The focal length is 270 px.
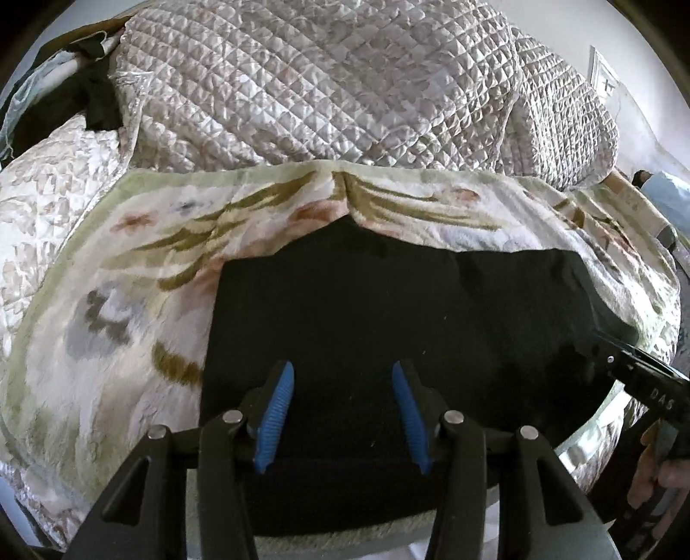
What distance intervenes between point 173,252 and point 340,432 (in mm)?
234

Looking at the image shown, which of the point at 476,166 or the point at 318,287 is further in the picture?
the point at 476,166

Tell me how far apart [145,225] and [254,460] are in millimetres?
315

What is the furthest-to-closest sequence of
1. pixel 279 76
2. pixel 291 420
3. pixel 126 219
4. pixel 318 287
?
pixel 279 76 → pixel 126 219 → pixel 318 287 → pixel 291 420

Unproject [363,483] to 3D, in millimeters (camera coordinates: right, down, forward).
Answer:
(11, 91, 104)

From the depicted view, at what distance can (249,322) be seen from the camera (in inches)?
6.61

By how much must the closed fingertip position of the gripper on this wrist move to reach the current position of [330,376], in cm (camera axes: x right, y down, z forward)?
(-0.6, 1.2, 1.5)

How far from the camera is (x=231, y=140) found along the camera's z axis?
381 mm

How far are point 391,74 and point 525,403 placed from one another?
52.5 cm

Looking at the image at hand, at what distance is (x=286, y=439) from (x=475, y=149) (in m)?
0.634

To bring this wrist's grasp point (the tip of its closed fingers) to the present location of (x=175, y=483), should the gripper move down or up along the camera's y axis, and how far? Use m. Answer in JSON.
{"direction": "down", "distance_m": 0.021}

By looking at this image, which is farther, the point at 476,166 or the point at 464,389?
the point at 476,166

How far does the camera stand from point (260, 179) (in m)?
0.365

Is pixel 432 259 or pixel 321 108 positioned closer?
pixel 432 259

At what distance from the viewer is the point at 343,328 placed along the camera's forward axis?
170 millimetres

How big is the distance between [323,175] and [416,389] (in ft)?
1.107

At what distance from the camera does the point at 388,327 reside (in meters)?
0.173

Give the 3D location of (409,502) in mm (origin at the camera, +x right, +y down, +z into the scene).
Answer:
(34, 102, 98)

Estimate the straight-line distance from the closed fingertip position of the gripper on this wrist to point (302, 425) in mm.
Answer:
39

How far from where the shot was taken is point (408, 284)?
0.202 meters

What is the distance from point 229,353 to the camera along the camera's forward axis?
15.0cm

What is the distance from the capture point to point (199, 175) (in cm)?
36.6

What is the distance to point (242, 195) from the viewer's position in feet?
1.063

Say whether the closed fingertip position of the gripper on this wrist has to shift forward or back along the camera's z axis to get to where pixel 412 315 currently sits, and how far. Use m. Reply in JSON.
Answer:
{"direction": "forward", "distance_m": 0.051}

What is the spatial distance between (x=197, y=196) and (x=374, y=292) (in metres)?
0.295

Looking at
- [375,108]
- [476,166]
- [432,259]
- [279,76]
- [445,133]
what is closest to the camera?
[432,259]

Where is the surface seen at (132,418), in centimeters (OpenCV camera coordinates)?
(-13.1, 7.8, 11.4)
